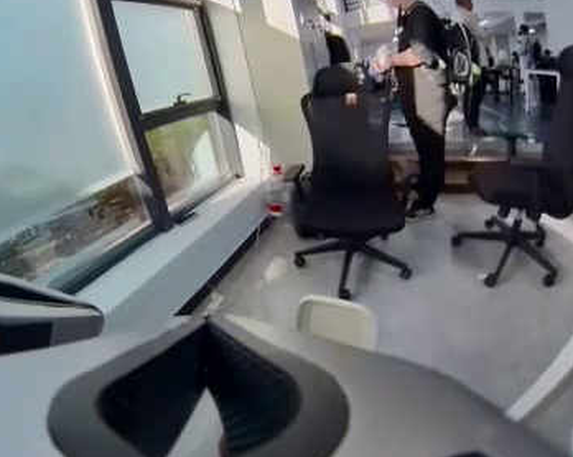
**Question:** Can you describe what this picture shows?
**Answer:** It shows a bright office with black swivel chairs, windows along the left side and people standing in the background.

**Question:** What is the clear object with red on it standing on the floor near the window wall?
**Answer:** It is a plastic bottle.

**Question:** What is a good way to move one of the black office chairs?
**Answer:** Roll it gently by its backrest.

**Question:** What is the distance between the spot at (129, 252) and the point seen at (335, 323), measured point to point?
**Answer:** 1114 millimetres

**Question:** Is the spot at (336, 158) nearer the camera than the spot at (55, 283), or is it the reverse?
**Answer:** the spot at (55, 283)

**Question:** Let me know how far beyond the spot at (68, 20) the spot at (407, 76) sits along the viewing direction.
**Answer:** 784 millimetres

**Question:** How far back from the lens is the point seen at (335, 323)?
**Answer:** 585 millimetres

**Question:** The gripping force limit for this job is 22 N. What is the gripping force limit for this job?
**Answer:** 22 N

